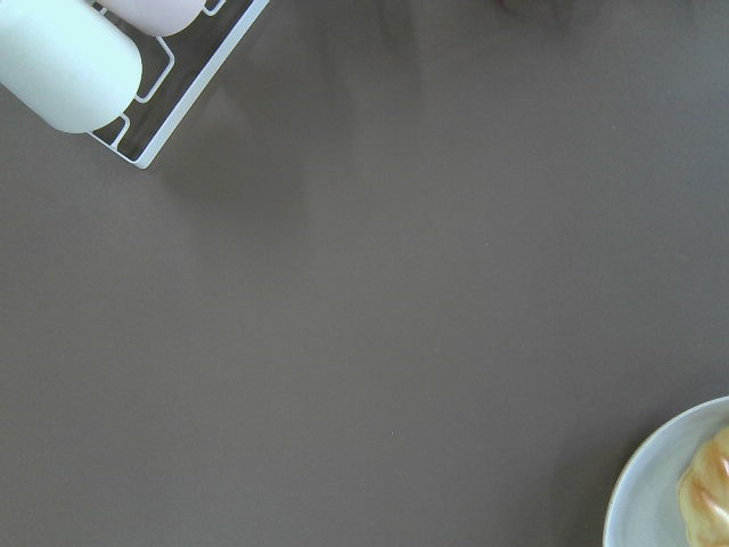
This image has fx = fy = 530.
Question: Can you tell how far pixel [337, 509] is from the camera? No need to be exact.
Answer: 36 cm.

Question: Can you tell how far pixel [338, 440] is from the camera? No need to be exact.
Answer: 37 cm.

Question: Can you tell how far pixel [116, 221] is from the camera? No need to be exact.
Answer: 41 cm.

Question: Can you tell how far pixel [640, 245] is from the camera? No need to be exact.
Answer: 37 cm.

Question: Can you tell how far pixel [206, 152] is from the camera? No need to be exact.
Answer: 41 cm.

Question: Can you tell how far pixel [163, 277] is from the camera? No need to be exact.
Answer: 40 cm.

